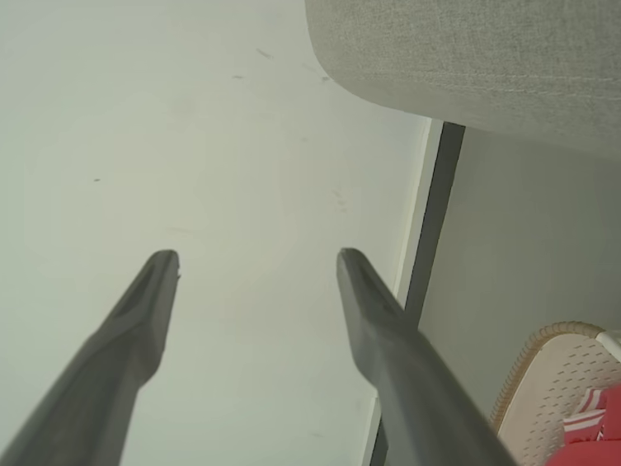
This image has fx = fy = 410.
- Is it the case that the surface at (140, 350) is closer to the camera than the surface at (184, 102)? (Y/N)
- Y.
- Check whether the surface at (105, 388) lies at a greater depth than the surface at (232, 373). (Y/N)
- N.
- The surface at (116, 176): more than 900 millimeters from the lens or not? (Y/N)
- N.
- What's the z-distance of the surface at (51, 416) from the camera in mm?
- 60 millimeters.
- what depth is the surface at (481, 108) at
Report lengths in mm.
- 242 millimeters.
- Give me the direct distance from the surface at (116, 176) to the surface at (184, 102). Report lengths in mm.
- 148 millimeters.
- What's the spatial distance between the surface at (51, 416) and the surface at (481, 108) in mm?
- 250 millimeters.
